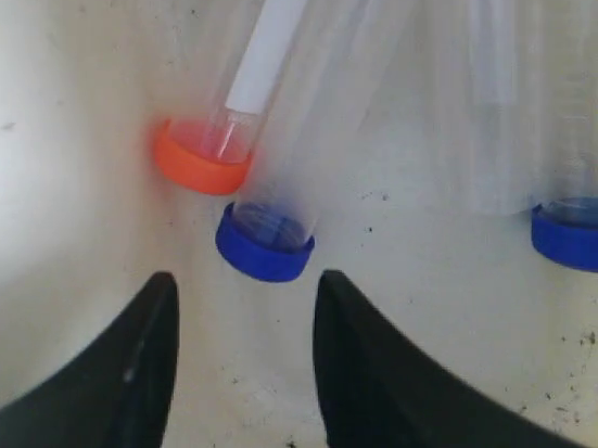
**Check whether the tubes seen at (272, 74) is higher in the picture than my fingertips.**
yes

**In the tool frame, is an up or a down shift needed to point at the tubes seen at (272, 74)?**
up

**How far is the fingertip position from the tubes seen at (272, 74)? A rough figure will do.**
10 cm

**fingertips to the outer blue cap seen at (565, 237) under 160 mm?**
yes

